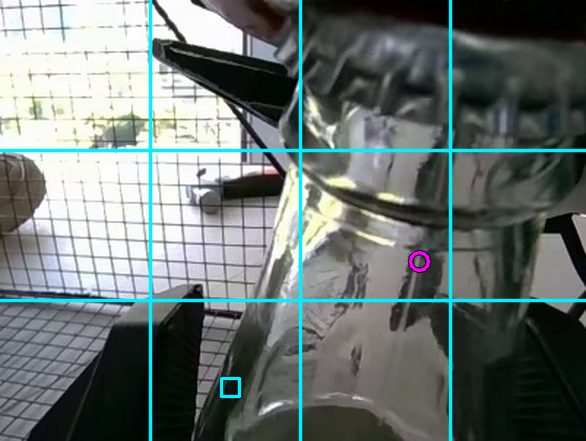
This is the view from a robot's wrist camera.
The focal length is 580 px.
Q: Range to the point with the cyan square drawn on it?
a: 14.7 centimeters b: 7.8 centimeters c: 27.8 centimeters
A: b
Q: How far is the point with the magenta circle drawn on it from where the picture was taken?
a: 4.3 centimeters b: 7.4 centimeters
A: b
